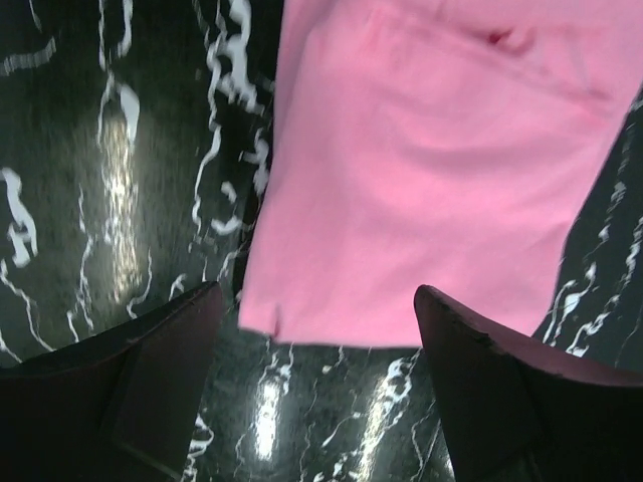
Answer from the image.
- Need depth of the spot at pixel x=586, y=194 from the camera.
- Around 10.7 in.
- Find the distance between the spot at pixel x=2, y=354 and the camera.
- The spot at pixel x=2, y=354 sits about 9.1 in away.
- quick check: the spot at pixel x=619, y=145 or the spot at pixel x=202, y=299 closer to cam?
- The spot at pixel x=202, y=299 is nearer the lens.
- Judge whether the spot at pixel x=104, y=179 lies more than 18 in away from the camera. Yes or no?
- no
